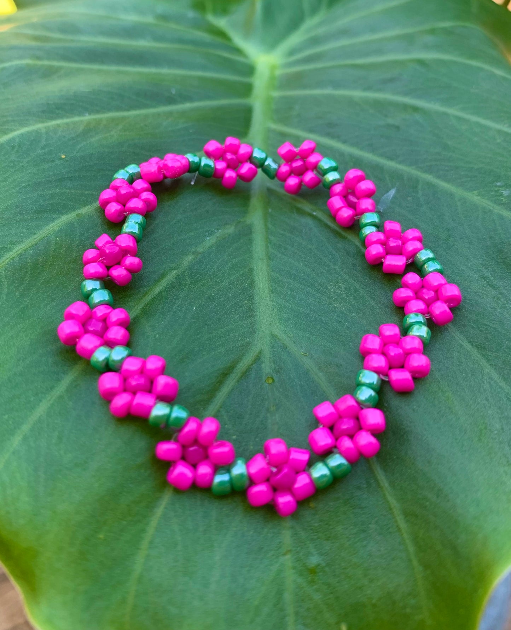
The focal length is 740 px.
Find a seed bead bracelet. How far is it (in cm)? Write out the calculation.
Location: (161, 389)
Edge pixels: (82, 282), (425, 373)
Size in the image = sqrt((425 - 82)^2 + (373 - 282)^2) = 355 px
True size: about 5.3 cm
Distance = focal length * true size / size in the image = 740 * 5.3 / 355 = 11.0 cm
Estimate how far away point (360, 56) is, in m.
0.147
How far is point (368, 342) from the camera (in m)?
0.111
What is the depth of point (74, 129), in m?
0.127
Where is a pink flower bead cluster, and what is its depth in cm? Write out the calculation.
Location: (347, 429)
Edge pixels: (312, 430), (384, 430)
Size in the image = 384 - 312 = 72 px
True size: about 1.0 cm
Distance = focal length * true size / size in the image = 740 * 1.0 / 72 = 10.3 cm
